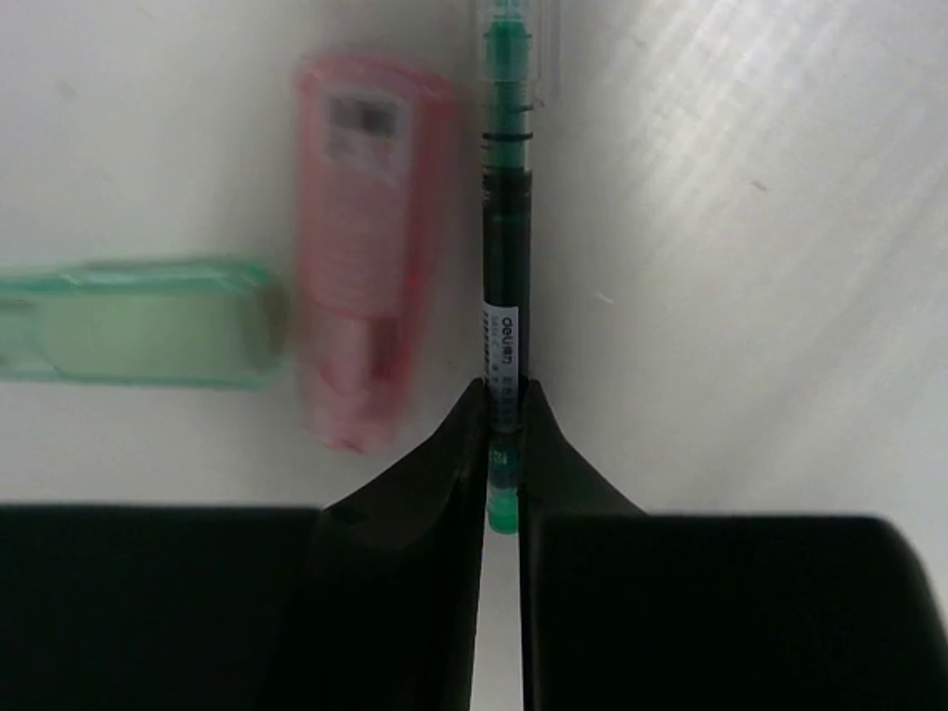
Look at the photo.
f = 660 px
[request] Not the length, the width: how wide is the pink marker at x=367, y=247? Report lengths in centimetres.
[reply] 3.1 centimetres.
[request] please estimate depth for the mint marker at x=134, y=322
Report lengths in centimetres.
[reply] 13.9 centimetres.
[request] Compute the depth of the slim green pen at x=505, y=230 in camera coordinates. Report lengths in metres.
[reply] 0.123 metres.
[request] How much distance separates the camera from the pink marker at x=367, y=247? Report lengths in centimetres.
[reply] 12.7 centimetres.
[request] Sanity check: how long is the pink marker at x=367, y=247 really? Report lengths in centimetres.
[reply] 8.3 centimetres.
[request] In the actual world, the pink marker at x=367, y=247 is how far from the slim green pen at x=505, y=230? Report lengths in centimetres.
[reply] 2.8 centimetres.
